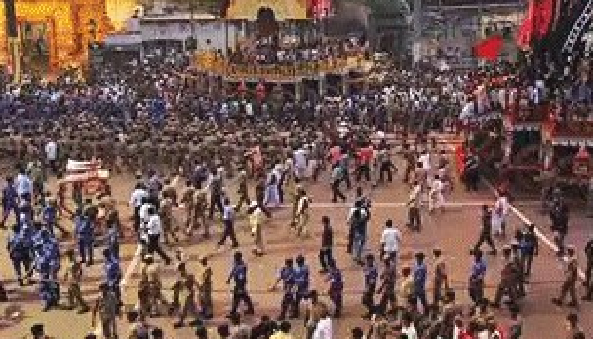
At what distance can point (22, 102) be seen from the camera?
24182mm

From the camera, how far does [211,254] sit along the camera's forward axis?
1485 cm

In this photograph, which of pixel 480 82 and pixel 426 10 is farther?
pixel 426 10

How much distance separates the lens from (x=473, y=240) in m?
15.5

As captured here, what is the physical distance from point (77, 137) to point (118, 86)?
332 inches

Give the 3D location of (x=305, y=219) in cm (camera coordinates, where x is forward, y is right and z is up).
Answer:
(1546, 18, -93)

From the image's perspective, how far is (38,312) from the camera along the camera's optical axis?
12464 mm

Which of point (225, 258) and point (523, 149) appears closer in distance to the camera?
point (225, 258)

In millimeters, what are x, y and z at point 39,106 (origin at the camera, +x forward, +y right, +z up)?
(23852, -7434, 1861)

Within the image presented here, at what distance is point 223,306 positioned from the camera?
492 inches

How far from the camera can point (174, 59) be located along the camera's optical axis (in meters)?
36.9

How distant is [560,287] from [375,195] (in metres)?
6.23

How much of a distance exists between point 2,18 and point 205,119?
17.5 metres

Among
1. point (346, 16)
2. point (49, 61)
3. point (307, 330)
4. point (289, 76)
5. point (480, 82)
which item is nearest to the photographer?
point (307, 330)

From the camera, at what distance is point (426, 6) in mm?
45399

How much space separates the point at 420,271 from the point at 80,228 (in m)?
5.91

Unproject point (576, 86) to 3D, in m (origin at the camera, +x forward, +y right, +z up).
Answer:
(18.07, 6.33, 1.88)

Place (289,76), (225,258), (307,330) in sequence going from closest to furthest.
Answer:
1. (307,330)
2. (225,258)
3. (289,76)

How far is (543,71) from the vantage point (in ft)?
63.9

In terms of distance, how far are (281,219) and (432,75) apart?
15.7 metres

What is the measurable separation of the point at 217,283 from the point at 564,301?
215 inches

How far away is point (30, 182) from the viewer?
52.5ft

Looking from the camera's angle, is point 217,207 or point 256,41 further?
point 256,41
